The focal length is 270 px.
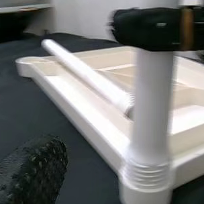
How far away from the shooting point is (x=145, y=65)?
8.38 inches

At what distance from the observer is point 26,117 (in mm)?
459

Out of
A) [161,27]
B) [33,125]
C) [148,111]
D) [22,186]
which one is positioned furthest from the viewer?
[33,125]

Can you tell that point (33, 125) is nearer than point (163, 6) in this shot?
No

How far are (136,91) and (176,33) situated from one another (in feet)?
0.20

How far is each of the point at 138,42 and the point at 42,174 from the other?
0.454ft

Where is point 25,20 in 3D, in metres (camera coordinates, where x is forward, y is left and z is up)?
(1.070, 0.280, 0.305)

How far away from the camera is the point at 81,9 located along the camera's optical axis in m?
1.01

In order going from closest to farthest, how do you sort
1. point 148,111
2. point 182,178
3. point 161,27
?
1. point 161,27
2. point 148,111
3. point 182,178

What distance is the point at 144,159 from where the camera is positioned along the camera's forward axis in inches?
9.52

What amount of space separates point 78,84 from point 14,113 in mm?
124

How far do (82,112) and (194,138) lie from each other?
0.17m

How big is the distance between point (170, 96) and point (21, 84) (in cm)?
42.1

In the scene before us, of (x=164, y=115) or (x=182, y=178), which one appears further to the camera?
(x=182, y=178)

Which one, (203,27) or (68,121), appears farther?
(68,121)

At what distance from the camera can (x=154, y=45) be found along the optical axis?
193 mm

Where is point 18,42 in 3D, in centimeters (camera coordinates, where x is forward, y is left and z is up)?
(90.4, 25.8, 18.8)

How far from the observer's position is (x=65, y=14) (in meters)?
1.07

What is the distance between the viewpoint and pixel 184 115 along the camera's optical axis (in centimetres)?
43.6

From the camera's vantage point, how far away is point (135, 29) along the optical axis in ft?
0.62

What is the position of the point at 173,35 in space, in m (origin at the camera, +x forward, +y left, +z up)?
(0.190, -0.051, 0.047)

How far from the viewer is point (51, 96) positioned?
51.2 cm

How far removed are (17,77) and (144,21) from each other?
47.9 centimetres
